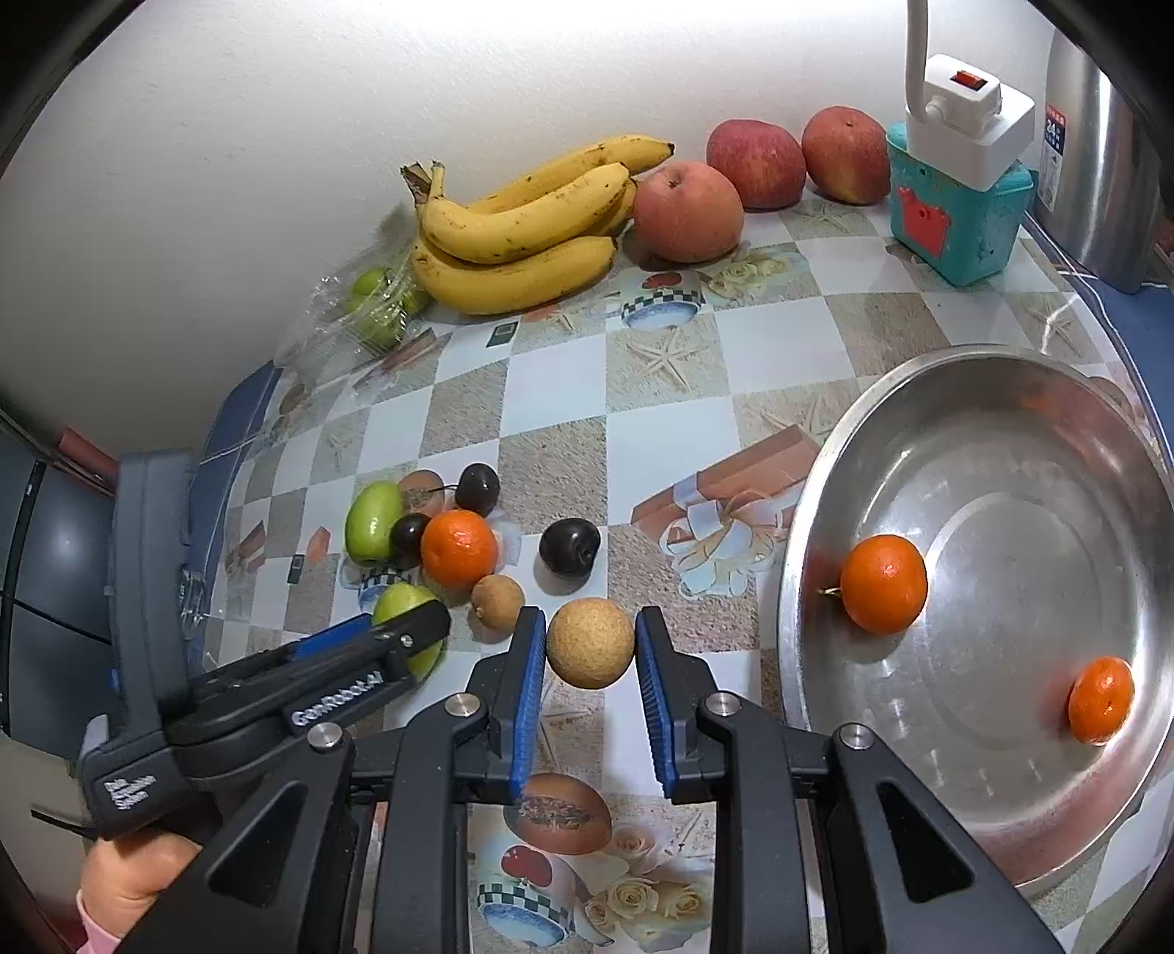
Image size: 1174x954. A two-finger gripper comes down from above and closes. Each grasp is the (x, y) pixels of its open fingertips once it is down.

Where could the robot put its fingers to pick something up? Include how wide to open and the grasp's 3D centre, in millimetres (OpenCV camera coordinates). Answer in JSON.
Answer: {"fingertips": [[544, 594], [607, 508]], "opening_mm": 50, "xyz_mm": [-4, 22, 209]}

